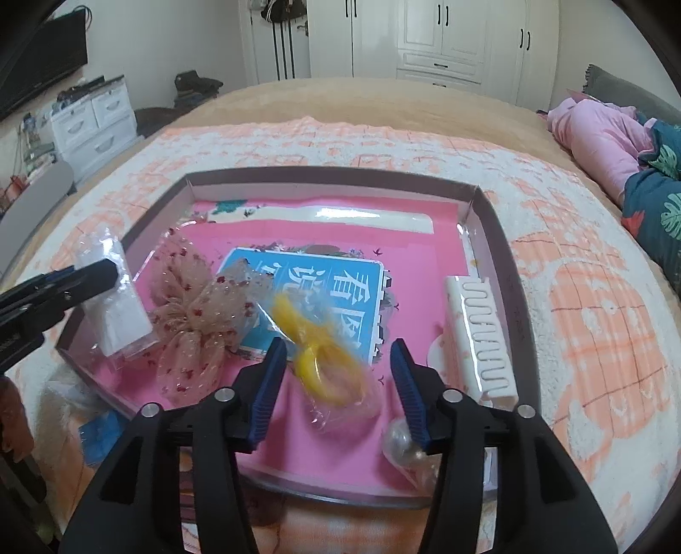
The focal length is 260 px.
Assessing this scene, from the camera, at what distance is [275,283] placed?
0.178 metres

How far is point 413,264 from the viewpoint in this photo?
0.188 m

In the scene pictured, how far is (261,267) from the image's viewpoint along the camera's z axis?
0.616ft

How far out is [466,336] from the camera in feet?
0.364

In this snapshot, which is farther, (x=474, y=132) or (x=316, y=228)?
(x=474, y=132)

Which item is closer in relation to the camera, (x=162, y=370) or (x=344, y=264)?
(x=162, y=370)

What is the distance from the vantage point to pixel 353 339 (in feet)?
0.495

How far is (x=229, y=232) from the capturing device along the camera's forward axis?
0.725 feet

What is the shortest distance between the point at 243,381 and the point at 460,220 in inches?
8.49

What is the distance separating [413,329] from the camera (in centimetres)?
15.5

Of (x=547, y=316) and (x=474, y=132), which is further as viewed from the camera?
(x=474, y=132)

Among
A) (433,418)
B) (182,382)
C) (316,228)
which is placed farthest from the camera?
(316,228)

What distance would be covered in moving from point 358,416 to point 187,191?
27.7cm

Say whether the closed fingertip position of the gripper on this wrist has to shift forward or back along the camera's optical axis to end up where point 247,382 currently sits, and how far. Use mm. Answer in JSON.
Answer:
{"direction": "back", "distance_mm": 49}

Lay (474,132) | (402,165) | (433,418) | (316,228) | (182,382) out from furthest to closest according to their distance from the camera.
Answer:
1. (474,132)
2. (402,165)
3. (316,228)
4. (182,382)
5. (433,418)

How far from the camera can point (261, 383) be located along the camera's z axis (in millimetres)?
80

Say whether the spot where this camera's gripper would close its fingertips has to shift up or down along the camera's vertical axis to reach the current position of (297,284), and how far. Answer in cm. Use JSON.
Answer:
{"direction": "up", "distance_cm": 3.4}

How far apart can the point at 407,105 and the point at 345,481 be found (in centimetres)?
79.1

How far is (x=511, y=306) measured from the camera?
13.0 cm

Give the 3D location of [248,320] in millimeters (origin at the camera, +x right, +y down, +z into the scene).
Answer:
(-45, 20, 125)

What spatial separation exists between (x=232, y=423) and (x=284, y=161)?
0.322 meters

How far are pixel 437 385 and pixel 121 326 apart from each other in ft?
0.541

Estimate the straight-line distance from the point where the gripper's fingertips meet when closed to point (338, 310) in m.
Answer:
0.038

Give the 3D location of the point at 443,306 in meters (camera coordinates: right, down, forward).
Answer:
(0.070, 0.018, 0.164)

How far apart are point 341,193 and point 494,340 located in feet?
0.588

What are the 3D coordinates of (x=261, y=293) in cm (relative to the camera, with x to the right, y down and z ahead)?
(-3.8, 0.7, 12.4)

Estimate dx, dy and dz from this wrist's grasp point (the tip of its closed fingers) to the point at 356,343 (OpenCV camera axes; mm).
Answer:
(10, 0, 20)
